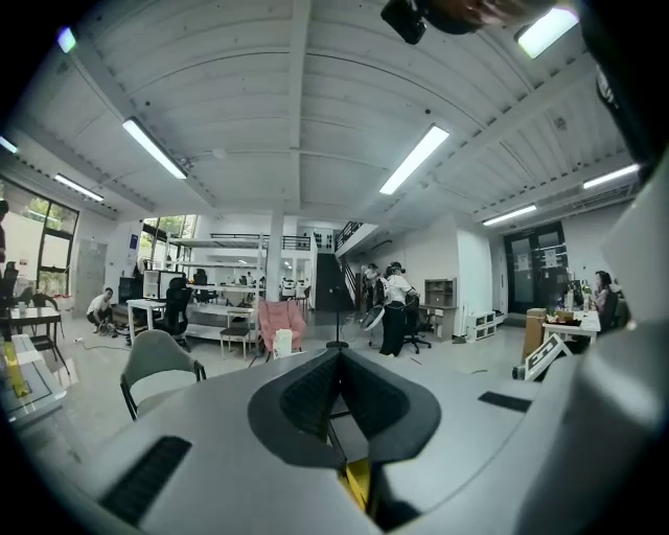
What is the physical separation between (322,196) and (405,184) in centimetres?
158.9

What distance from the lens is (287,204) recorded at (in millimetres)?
3112

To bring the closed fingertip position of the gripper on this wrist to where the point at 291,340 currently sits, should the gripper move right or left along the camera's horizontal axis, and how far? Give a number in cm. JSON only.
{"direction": "left", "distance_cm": 29.3}

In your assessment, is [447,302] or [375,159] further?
[447,302]

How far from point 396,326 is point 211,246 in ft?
12.281

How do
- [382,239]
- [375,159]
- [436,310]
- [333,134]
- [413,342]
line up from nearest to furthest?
[333,134], [375,159], [413,342], [436,310], [382,239]

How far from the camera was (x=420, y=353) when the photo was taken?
2.381 meters

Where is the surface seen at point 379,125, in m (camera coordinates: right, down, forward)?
(0.472, -1.621, 1.384)

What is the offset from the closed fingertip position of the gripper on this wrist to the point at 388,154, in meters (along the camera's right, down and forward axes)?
(0.674, -1.626, 1.703)

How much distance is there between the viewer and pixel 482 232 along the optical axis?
10.576 feet

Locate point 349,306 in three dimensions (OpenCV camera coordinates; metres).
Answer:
(0.369, 1.151, 4.876)

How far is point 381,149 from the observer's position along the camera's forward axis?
175.6 centimetres

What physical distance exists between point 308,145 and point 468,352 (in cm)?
408.6

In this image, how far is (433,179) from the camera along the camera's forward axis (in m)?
2.012

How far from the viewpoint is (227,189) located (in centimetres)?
254.9

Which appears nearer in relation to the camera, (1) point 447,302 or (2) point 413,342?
(2) point 413,342

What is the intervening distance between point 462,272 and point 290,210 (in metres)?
3.935

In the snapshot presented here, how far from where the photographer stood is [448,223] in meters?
3.148

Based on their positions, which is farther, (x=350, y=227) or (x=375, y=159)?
(x=350, y=227)

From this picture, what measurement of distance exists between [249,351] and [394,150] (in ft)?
12.260

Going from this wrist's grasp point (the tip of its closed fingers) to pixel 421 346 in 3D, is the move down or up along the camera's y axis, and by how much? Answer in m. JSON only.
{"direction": "down", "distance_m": 1.429}

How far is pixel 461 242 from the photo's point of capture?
9.857 feet

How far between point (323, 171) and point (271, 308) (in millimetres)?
2358

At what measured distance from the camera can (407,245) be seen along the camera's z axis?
14.683 ft

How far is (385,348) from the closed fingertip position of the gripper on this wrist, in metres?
2.701

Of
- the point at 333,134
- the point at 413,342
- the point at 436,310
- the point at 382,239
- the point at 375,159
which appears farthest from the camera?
the point at 382,239

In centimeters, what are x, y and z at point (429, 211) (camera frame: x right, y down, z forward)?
(212.7, -136.8, 328.5)
